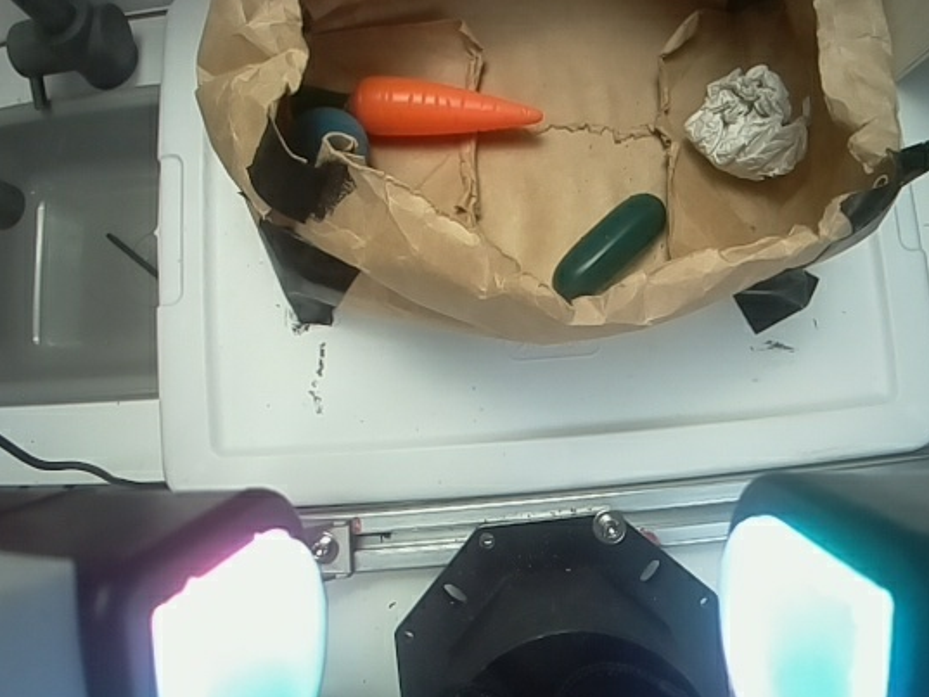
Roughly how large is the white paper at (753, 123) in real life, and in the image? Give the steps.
Real span ≈ 4.7 cm
Edges: (713, 164), (786, 91)
Apparent span = √((786 - 713)² + (164 - 91)²) = 103 px
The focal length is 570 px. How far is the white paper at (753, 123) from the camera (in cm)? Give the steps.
Depth = focal length · real span / apparent span = 570 · 4.7 / 103 = 26.0 cm
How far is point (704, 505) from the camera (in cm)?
28.8
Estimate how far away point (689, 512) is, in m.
0.29
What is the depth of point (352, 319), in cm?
30.2
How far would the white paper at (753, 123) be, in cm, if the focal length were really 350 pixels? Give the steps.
Depth = focal length · real span / apparent span = 350 · 4.7 / 103 = 16.0 cm
